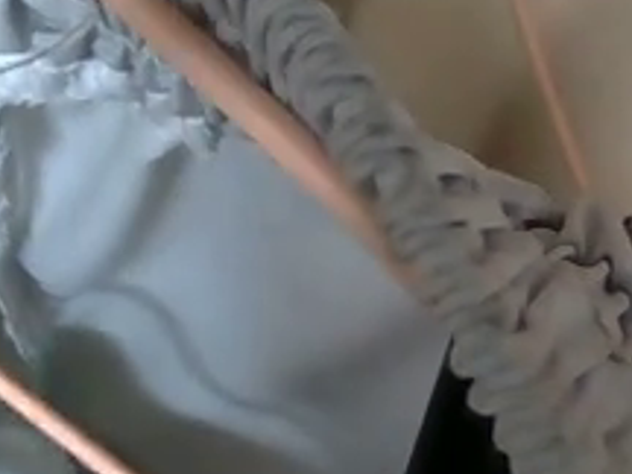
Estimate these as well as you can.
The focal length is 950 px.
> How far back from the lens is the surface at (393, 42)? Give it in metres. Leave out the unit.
0.528
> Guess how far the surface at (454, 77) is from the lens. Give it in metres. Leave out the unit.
0.544
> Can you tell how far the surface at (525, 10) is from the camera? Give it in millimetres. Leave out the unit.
491
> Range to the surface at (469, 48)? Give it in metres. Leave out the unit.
0.520
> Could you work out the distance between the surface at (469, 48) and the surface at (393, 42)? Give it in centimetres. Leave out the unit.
4.2
